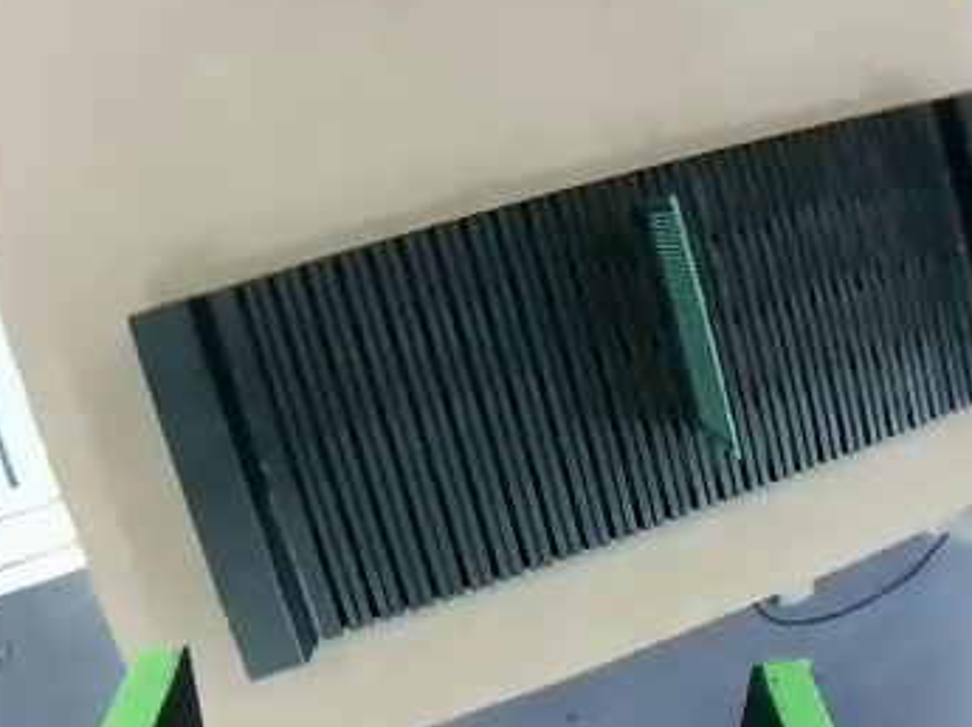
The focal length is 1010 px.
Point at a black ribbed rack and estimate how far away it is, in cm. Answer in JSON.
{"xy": [418, 418], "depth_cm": 48.0}
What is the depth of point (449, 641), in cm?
51.4
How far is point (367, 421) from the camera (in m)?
0.47
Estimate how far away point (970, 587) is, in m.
1.66
